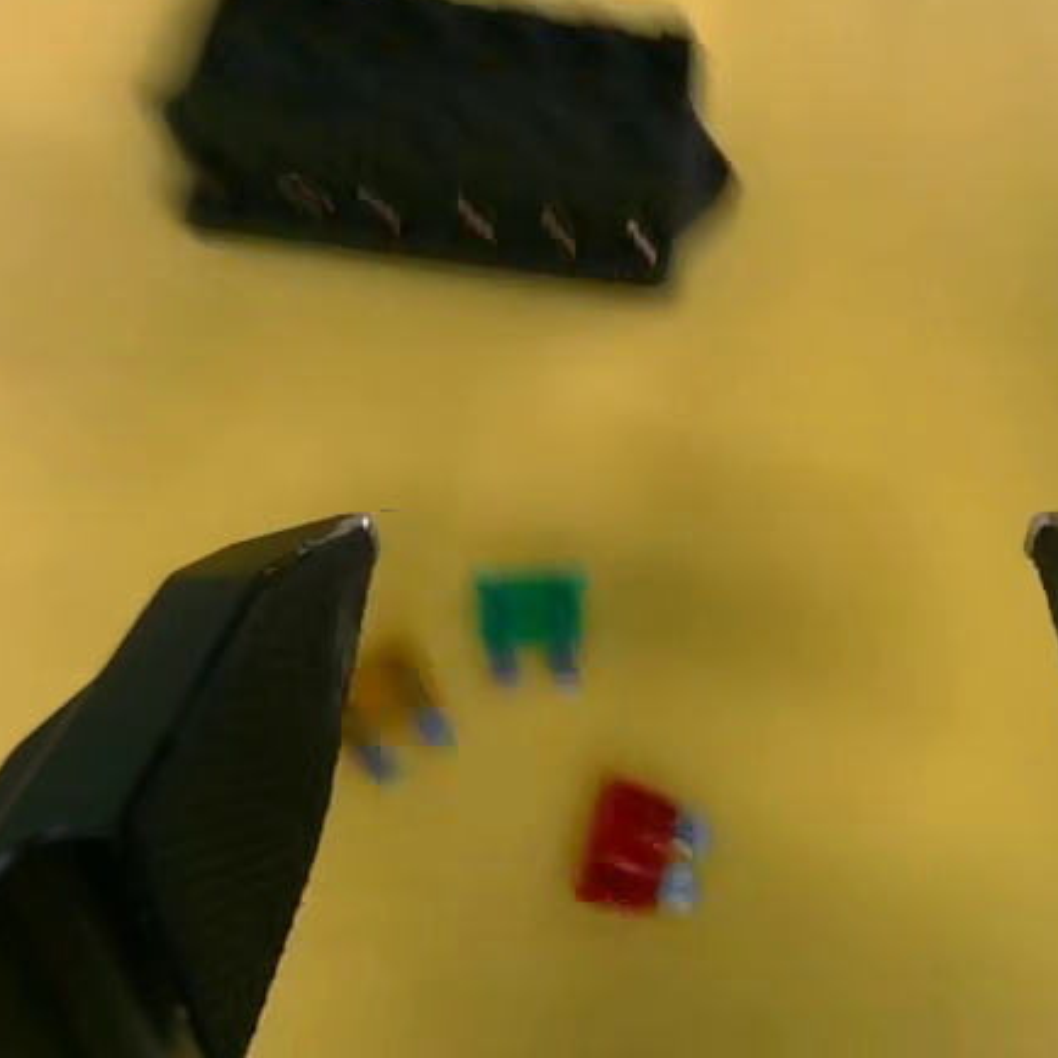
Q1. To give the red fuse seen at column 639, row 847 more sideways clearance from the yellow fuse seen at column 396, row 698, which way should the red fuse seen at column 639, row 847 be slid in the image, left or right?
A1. right

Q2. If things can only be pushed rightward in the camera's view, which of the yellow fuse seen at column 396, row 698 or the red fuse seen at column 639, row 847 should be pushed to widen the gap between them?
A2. the red fuse

